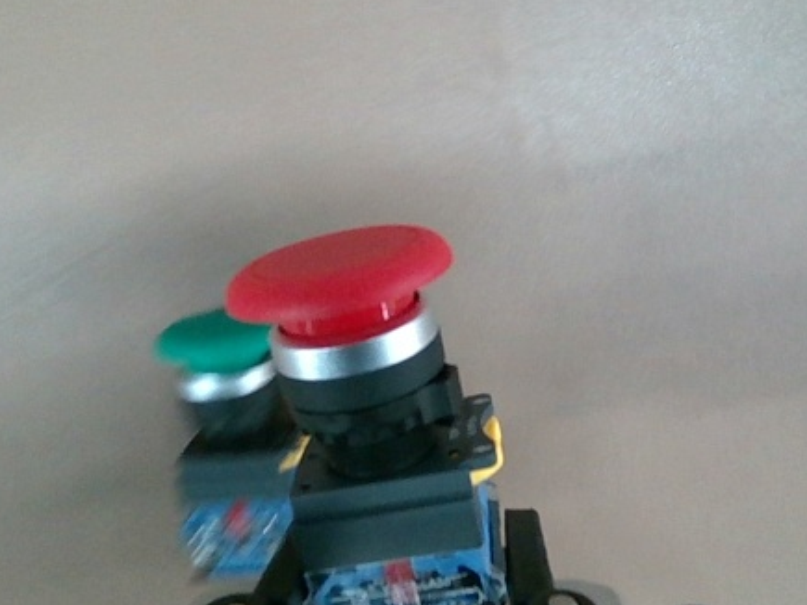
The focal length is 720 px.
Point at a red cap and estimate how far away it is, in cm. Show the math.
Location: (344, 277)
Opposite edges: (235, 316), (451, 255)
Apparent size = √((451 − 235)² + (316 − 255)²) = 224 px
Physical size ≈ 3.8 cm
Depth = focal length × physical size / apparent size = 720 × 3.8 / 224 = 12.2 cm
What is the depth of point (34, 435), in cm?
23.9
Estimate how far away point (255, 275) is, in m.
0.125
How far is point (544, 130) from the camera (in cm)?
22.5
